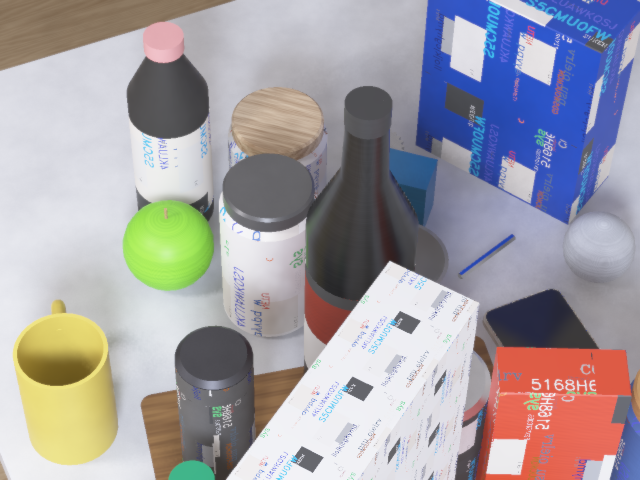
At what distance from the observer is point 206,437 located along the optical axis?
1166 millimetres

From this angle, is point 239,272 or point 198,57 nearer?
point 239,272

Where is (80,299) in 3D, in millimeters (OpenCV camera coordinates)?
(-188, 47, 1334)

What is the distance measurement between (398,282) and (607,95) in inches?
16.04

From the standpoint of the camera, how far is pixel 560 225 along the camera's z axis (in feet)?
4.563

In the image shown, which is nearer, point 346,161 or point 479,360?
point 346,161

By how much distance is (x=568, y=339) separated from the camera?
1.306 m

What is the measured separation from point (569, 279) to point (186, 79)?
345 millimetres

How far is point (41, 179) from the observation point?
1415 mm

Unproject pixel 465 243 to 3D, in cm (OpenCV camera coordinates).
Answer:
(11.8, 0.3, 137.7)

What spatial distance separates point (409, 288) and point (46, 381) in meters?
0.390

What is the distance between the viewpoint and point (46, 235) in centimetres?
137.5

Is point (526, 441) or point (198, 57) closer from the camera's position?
point (526, 441)

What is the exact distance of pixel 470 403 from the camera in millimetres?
1142

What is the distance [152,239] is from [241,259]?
0.291ft

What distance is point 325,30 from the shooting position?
153.6 centimetres

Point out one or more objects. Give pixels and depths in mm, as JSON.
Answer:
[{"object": "bottle", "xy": [170, 124], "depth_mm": 1278}, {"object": "mug", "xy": [72, 409], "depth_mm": 1183}]

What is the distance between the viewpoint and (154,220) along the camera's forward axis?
1.302 metres
